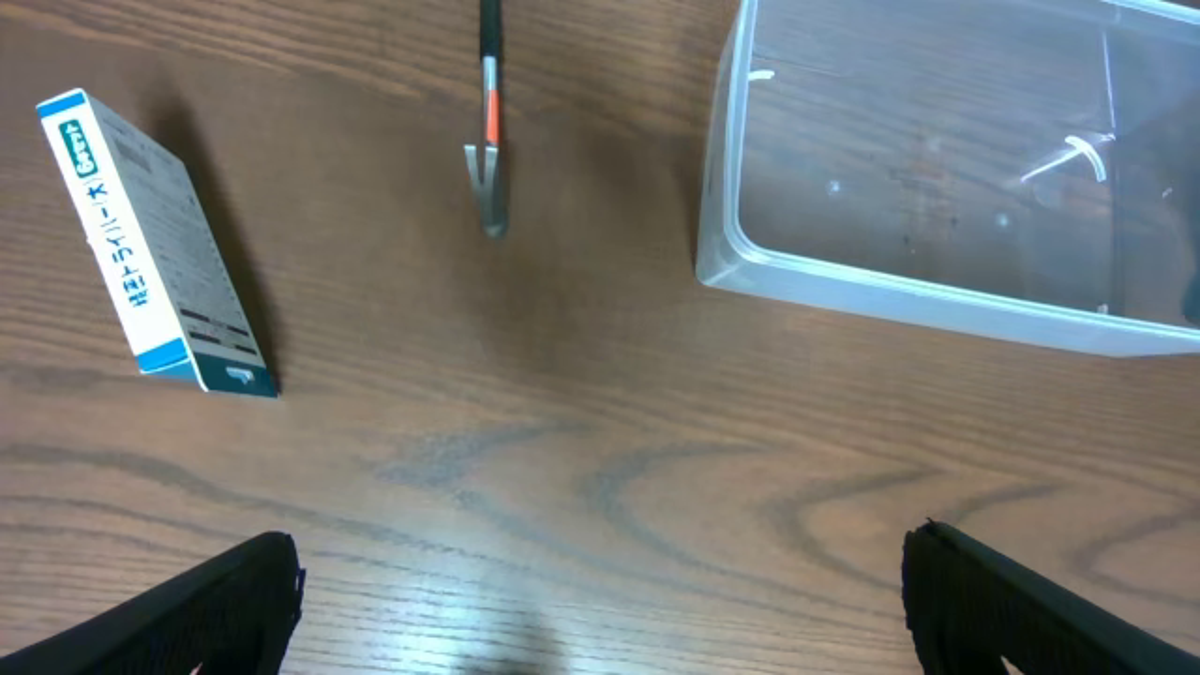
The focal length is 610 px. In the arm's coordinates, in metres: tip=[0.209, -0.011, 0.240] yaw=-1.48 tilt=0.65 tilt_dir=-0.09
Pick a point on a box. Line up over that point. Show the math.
Box: at (184, 325)
Going straight down, the gripper lands at: (539, 481)
Error right in the image ≈ -0.158 m
Error up in the image ≈ 0.069 m
Image right, in the arm's axes = (cos(yaw), sin(yaw)) = (cos(-1.48), sin(-1.48)) = (0.091, -0.996)
Image up, in the arm's axes = (-sin(yaw), cos(yaw)) = (0.996, 0.091)
Move = error right · image right + error up · image up = -0.158 · (0.091, -0.996) + 0.069 · (0.996, 0.091) = (0.054, 0.164) m
Target = tip + move = (0.209, -0.011) + (0.054, 0.164) = (0.263, 0.153) m
Distance to move = √(0.054² + 0.164²) = 0.173 m
Lined up to begin with (within 0.02 m)? 0.173 ≥ 0.02, so no
